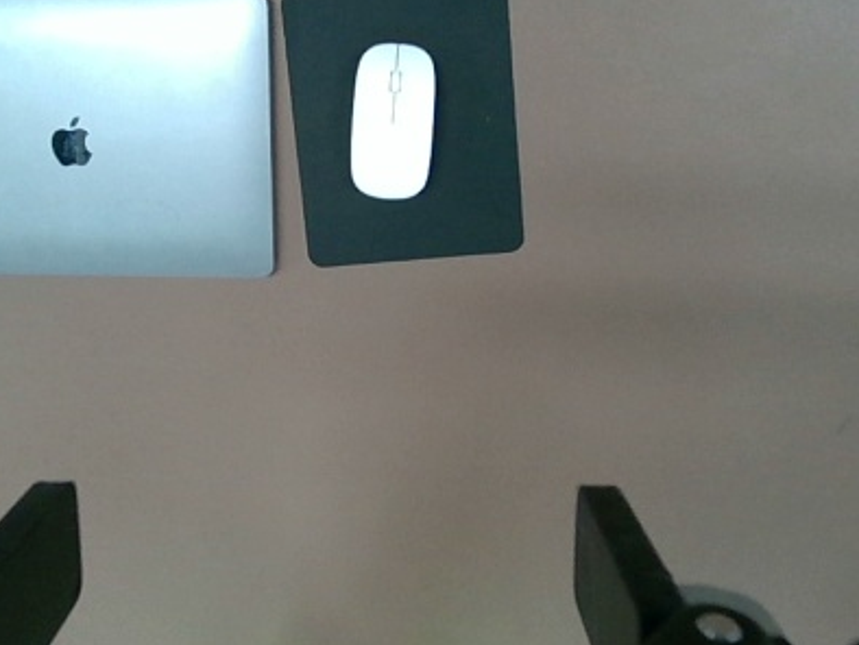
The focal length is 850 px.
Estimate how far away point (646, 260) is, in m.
0.641
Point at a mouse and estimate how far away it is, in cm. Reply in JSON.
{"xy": [395, 81], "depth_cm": 60.8}
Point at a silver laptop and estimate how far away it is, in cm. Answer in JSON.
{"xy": [64, 134], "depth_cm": 63.1}
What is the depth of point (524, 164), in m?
0.632
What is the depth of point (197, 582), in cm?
70.2
